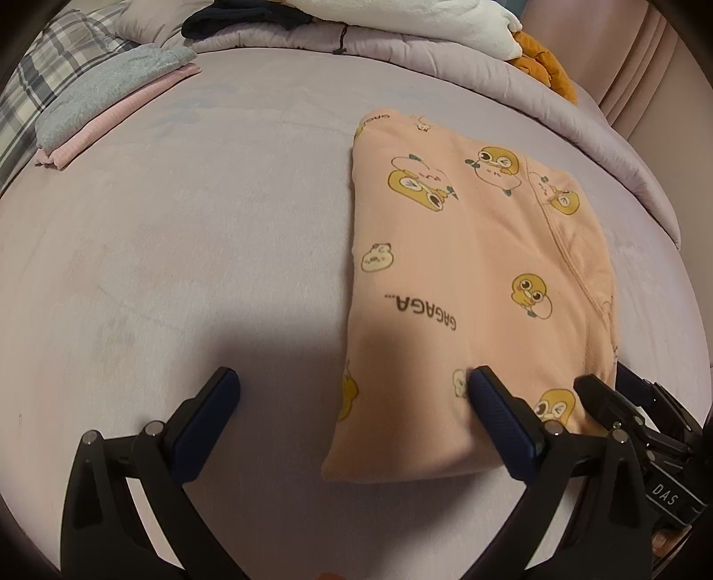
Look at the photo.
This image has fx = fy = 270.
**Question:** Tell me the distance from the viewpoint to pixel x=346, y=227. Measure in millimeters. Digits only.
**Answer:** 147

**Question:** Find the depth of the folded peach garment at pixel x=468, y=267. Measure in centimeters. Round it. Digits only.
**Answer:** 12

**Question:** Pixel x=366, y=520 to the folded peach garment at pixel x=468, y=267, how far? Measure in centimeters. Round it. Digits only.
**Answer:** 12

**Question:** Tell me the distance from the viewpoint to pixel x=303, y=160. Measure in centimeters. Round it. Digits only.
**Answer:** 17

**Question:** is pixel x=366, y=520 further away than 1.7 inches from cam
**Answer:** yes

